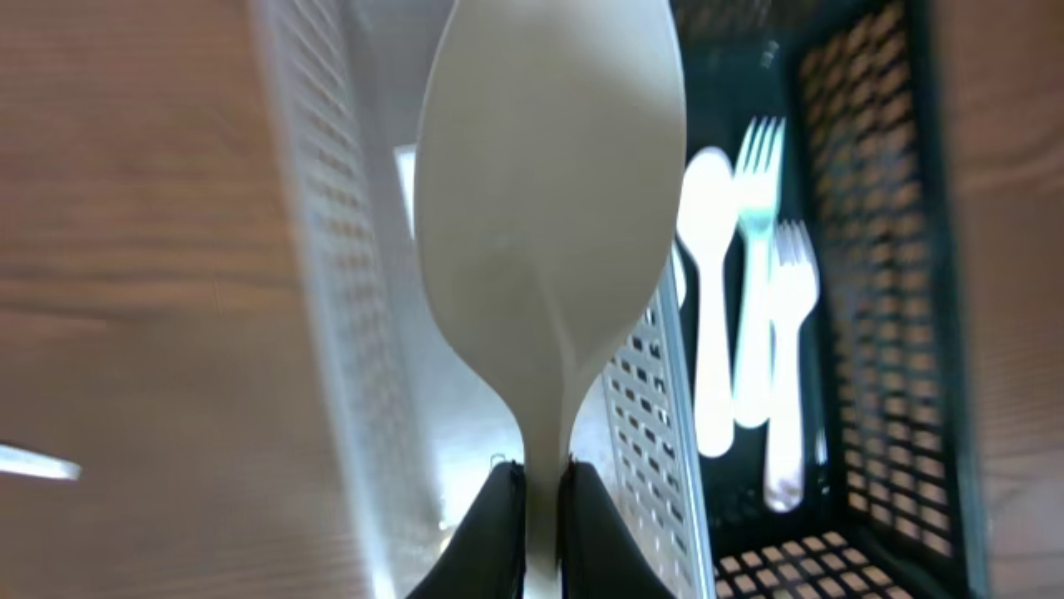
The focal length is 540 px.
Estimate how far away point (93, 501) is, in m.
0.260
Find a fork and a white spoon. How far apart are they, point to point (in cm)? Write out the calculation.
Fork: at (758, 163), depth ≈ 28.1 cm
White spoon: at (707, 200), depth ≈ 27.6 cm
Gap across the image ≈ 3.5 cm
Depth gap = 28.1 − 27.6 = 0.5 cm
Total distance = √(gap across the image² + depth gap²) = √(3.5² + 0.5²) = 3.5 cm
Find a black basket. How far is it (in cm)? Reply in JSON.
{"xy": [825, 64], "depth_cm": 25.4}
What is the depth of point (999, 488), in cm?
32.9
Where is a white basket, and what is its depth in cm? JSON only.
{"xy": [305, 30], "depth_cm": 25.8}
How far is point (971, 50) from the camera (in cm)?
30.5
